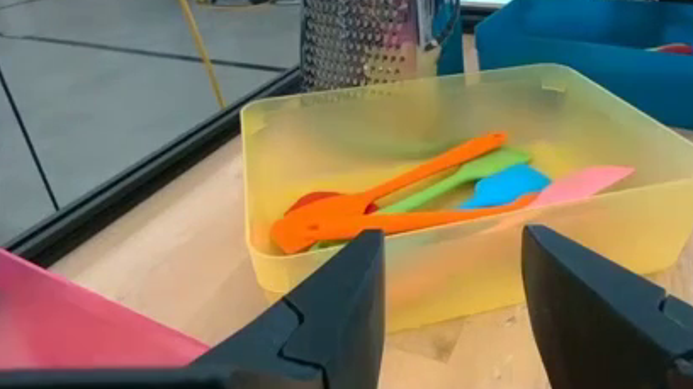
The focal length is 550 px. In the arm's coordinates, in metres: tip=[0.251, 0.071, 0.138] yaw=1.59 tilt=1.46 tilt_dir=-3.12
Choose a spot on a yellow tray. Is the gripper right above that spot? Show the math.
Yellow tray: pixel (646, 204)
Where the gripper would land: below the image
Gap right in the image ≈ 0.114 m
Gap up in the image ≈ 0.149 m
Image right, in the arm's axes = (cos(yaw), sin(yaw)) = (cos(1.59), sin(1.59)) = (-0.019, 1.000)
Image up, in the arm's axes = (-sin(yaw), cos(yaw)) = (-1.000, -0.019)
Move = gap right * image right + gap up * image up = 0.114 * (-0.019, 1.000) + 0.149 * (-1.000, -0.019) = (-0.151, 0.111) m
Target = tip + move = (0.251, 0.071) + (-0.151, 0.111) = (0.100, 0.182) m
Distance to move = sqrt((-0.151)^2 + 0.111^2) = 0.187 m
Lined up (within 0.02 m)? 0.187 >= 0.02, so no
